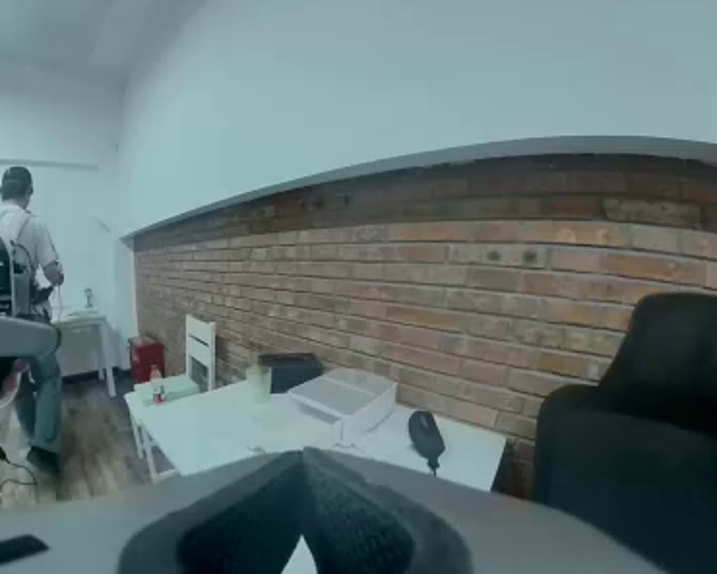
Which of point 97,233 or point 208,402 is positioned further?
point 97,233

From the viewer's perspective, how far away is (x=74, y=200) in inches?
73.76

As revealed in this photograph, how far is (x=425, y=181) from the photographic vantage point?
2.579ft

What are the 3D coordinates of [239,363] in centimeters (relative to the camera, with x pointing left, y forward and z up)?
(57.2, 130.0, -37.2)

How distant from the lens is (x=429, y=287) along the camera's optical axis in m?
0.793

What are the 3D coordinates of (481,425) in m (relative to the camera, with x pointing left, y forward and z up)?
(-0.333, 0.710, -0.356)

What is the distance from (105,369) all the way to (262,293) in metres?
2.169

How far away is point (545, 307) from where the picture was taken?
25.05 inches

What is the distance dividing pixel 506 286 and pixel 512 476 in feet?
1.612

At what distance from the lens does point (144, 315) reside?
7.061 feet

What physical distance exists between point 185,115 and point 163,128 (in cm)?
32.9

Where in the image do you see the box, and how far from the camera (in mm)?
(345, 396), 693 mm

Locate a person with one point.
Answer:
(18, 305)

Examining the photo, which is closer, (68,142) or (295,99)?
(295,99)

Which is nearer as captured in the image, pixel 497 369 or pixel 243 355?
pixel 497 369

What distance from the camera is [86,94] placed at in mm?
1796

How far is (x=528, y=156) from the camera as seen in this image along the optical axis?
0.639 meters

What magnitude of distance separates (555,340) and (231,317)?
1.280 metres

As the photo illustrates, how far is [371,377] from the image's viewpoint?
82.3cm
